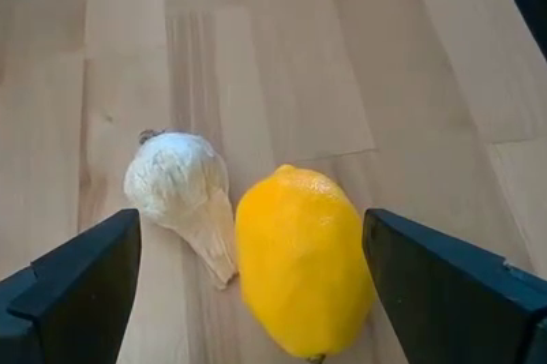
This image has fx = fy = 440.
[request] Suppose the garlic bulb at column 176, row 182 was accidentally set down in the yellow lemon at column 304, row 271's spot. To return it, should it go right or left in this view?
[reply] Left.
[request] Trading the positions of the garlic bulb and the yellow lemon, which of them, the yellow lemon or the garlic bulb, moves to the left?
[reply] The yellow lemon.
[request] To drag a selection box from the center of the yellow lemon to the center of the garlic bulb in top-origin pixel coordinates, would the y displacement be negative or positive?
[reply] Negative.
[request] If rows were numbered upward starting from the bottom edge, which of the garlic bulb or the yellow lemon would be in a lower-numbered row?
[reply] The yellow lemon.
